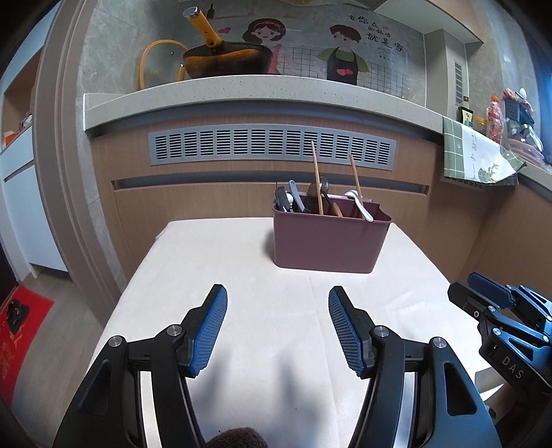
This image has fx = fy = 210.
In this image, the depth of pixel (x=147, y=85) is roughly 53 cm.
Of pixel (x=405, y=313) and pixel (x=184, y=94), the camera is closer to pixel (x=405, y=313).
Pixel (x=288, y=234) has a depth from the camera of 32 cm.
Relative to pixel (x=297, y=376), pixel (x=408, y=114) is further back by 18 cm.
